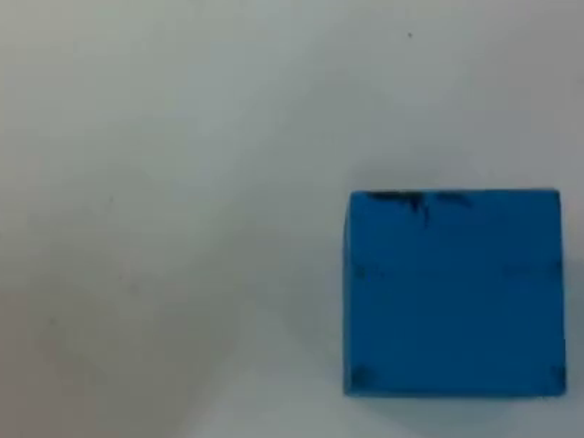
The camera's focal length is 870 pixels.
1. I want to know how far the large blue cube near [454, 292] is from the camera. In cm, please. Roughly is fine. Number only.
21
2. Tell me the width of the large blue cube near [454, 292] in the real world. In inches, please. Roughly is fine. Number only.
2
